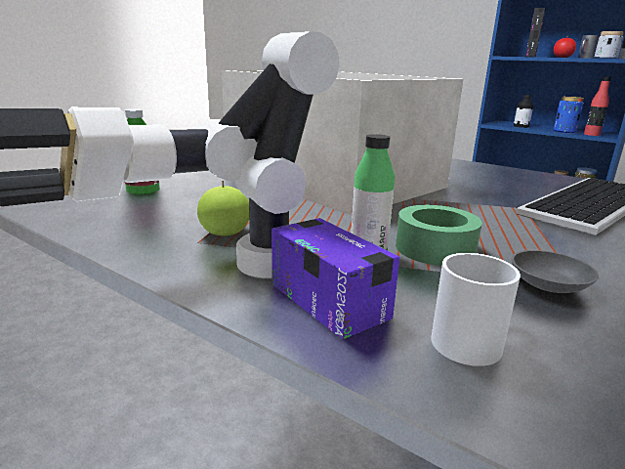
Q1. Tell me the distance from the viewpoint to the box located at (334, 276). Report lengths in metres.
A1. 0.41 metres

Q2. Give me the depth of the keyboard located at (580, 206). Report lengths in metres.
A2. 0.79 metres

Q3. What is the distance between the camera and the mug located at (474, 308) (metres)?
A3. 0.37 metres

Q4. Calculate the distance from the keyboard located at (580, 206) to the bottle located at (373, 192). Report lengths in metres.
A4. 0.47 metres

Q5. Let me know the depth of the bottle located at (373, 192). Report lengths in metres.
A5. 0.55 metres

